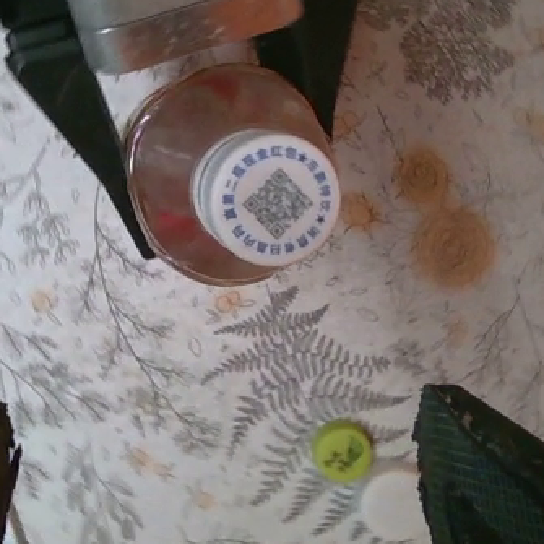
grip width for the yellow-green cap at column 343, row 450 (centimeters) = 3
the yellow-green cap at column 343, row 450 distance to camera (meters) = 0.32
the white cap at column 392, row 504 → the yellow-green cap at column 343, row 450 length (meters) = 0.04
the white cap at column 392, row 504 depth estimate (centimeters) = 33
